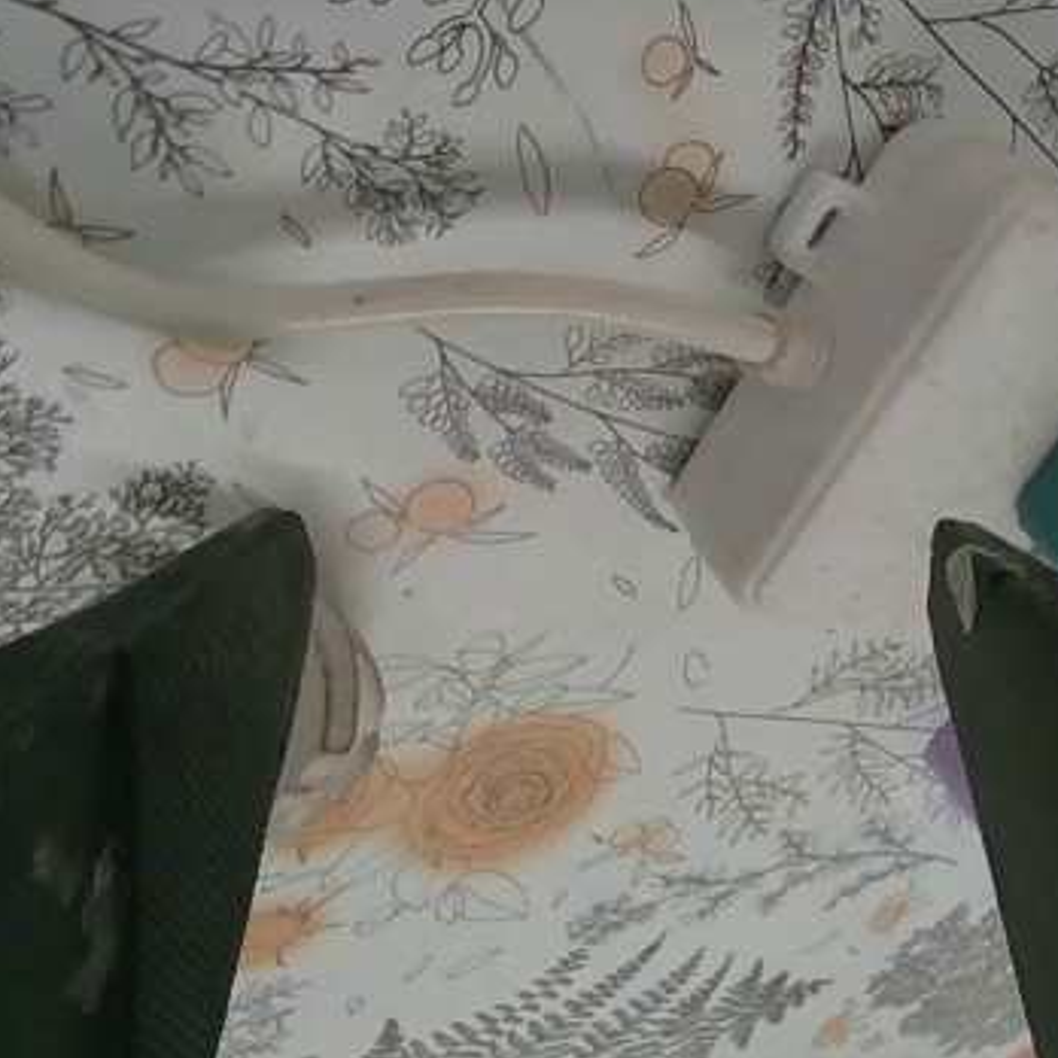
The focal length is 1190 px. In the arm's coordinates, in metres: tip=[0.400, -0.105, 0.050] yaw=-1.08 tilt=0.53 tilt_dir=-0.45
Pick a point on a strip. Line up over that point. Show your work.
Strip: pixel (922, 342)
Going straight down, the gripper lands at: (504, 383)
Offset right in the picture ≈ 0.051 m
Offset up in the picture ≈ 0.012 m
Picture right, in the arm's axes = (cos(yaw), sin(yaw)) = (cos(-1.08), sin(-1.08)) = (0.471, -0.882)
Picture up, in the arm's axes = (-sin(yaw), cos(yaw)) = (0.882, 0.471)
Move = offset right · picture right + offset up · picture up = 0.051 · (0.471, -0.882) + 0.012 · (0.882, 0.471) = (0.035, -0.039) m
Goal = tip + move = (0.400, -0.105) + (0.035, -0.039) = (0.435, -0.144) m
Length of the move = √(0.035² + (-0.039)²) = 0.052 m
Lined up before moving (within 0.02 m)? 0.052 ≥ 0.02, so no
